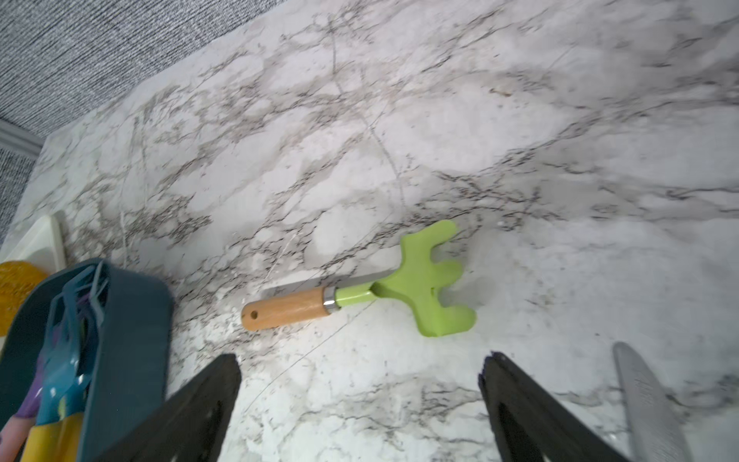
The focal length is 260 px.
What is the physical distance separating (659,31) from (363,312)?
308 mm

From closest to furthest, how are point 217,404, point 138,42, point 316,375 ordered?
point 217,404 < point 316,375 < point 138,42

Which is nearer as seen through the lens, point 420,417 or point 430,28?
point 420,417

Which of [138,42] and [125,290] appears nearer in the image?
[125,290]

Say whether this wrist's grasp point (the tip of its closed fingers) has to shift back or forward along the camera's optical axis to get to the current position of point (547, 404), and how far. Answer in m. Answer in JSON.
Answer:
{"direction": "back", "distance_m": 0.026}

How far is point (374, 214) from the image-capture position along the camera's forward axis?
0.239 m

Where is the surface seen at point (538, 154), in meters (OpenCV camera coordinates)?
(0.140, -0.051, 0.202)

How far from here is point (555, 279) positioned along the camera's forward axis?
0.569 feet

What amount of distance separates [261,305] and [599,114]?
303 millimetres

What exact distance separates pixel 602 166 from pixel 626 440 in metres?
0.156

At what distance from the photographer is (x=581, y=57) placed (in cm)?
21.3

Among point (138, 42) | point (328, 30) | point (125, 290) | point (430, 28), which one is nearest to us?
point (125, 290)

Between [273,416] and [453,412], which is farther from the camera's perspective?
[273,416]

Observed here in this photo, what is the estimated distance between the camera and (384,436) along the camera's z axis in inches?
7.15

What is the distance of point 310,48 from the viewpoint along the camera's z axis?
1.160ft

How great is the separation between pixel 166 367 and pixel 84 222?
33.8 centimetres

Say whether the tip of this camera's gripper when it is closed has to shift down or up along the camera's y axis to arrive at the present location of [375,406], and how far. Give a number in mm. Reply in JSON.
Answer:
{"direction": "down", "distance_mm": 74}

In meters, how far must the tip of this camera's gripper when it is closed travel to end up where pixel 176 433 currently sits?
0.056

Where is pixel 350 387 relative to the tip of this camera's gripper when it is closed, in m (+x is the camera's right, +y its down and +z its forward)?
(-0.007, 0.067, 0.104)

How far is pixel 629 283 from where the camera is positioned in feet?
0.524

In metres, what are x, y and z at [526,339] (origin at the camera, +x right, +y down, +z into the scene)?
(0.110, 0.071, 0.169)

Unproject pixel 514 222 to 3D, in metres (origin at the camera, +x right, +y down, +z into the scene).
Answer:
(0.116, -0.001, 0.194)

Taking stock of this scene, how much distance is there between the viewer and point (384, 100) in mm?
276

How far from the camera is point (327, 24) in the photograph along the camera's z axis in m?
0.357

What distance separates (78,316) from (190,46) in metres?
0.428

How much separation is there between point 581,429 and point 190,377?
310mm

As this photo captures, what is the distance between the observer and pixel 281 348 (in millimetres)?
232
